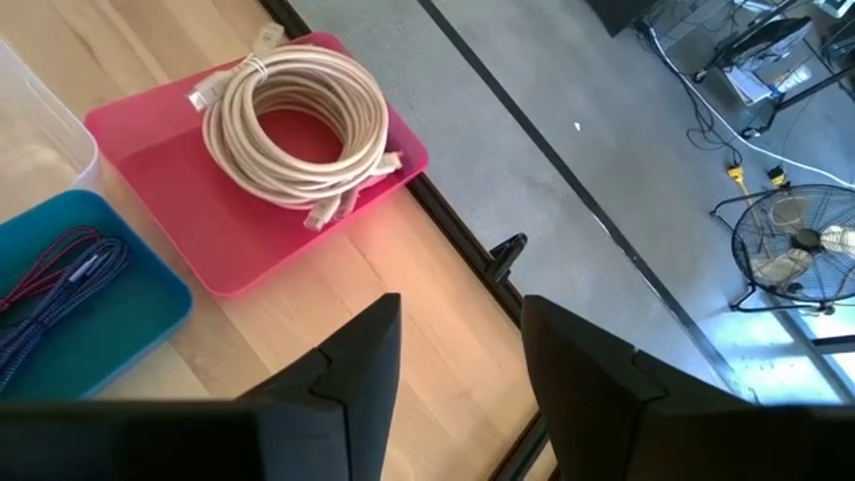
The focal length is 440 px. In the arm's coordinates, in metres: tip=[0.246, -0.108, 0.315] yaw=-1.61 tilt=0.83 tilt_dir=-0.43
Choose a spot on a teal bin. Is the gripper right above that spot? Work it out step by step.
Teal bin: pixel (135, 313)
Spot straight below the gripper: (292, 389)
Error right in the picture ≈ -0.133 m
Error up in the picture ≈ 0.054 m
Picture right, in the arm's axes = (cos(yaw), sin(yaw)) = (cos(-1.61), sin(-1.61)) = (-0.039, -0.999)
Picture up, in the arm's axes = (-sin(yaw), cos(yaw)) = (0.999, -0.039)
Move = error right × picture right + error up × picture up = -0.133 × (-0.039, -0.999) + 0.054 × (0.999, -0.039) = (0.059, 0.131) m
Goal = tip + move = (0.246, -0.108) + (0.059, 0.131) = (0.305, 0.023) m
Distance to move = √(0.059² + 0.131²) = 0.144 m
Lined up (within 0.02 m)? 0.144 ≥ 0.02, so no
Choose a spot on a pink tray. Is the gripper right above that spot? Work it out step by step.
Pink tray: pixel (235, 235)
Spot straight below the gripper: (292, 389)
Error right in the picture ≈ -0.069 m
Error up in the picture ≈ 0.137 m
Picture right, in the arm's axes = (cos(yaw), sin(yaw)) = (cos(-1.61), sin(-1.61)) = (-0.039, -0.999)
Picture up, in the arm's axes = (-sin(yaw), cos(yaw)) = (0.999, -0.039)
Move = error right × picture right + error up × picture up = -0.069 × (-0.039, -0.999) + 0.137 × (0.999, -0.039) = (0.140, 0.064) m
Goal = tip + move = (0.246, -0.108) + (0.140, 0.064) = (0.386, -0.044) m
Distance to move = √(0.140² + 0.064²) = 0.154 m
Lined up (within 0.02 m)? 0.154 ≥ 0.02, so no
